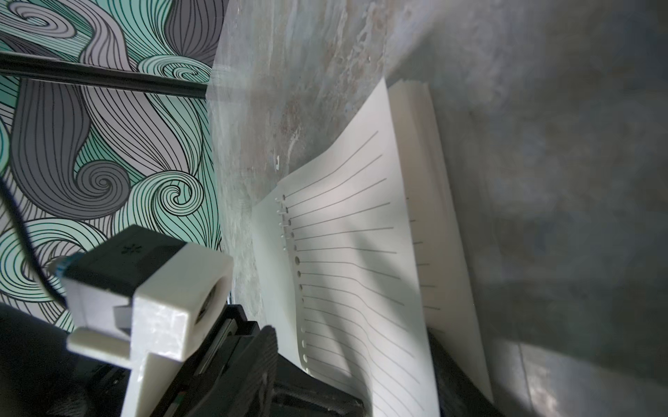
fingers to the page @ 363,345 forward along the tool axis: 1 in.
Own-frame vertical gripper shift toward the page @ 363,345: Down.
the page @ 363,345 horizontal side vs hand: Right.
